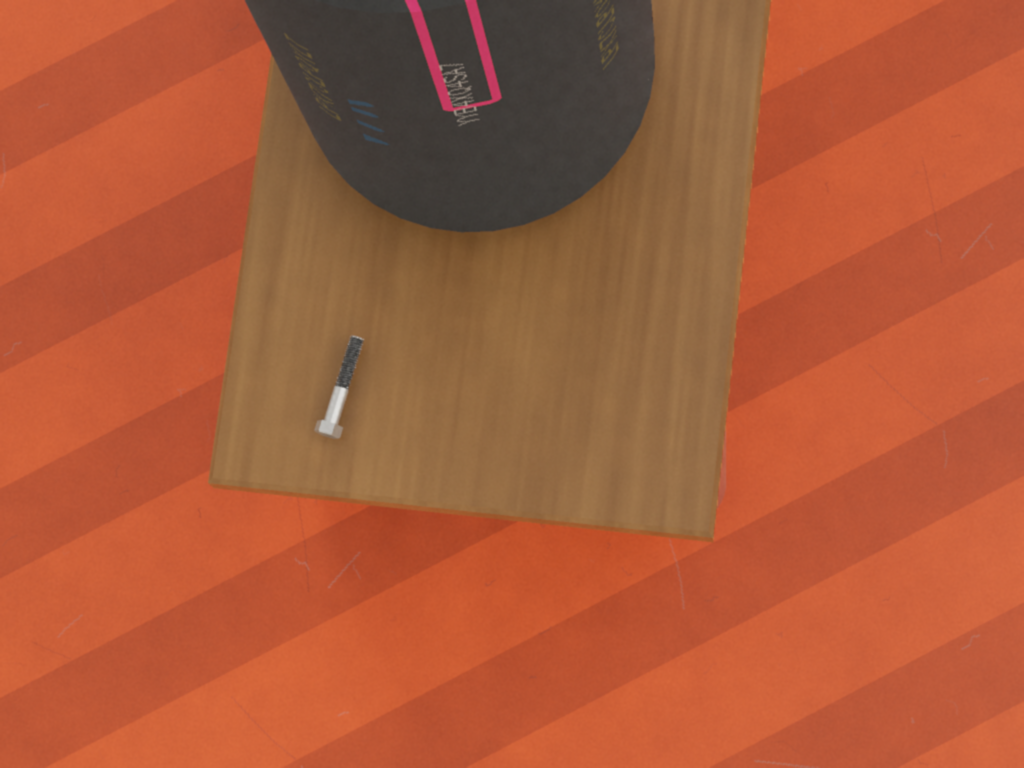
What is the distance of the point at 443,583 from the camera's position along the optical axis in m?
0.613

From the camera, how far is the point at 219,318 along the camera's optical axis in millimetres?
631

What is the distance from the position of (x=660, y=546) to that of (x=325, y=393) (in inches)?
4.81

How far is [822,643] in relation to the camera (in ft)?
1.978

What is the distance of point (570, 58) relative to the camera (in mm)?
442

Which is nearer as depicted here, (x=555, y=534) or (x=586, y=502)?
(x=586, y=502)

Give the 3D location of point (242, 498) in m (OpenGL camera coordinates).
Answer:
(-0.065, -0.027, -0.621)

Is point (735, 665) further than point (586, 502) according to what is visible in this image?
Yes

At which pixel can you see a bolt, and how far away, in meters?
(340, 391), 0.515 meters

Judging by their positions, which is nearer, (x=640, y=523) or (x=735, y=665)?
(x=640, y=523)

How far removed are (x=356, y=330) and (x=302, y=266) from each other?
1.8cm

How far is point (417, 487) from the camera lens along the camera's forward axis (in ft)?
1.685

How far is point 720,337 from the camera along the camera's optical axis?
0.515 m

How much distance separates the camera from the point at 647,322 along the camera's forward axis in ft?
1.696

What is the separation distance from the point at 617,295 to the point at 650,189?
0.023 metres

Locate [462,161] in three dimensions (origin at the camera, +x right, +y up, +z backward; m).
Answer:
(-0.009, 0.040, -0.471)

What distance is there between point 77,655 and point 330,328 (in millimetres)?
138

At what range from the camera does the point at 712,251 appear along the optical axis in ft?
1.703
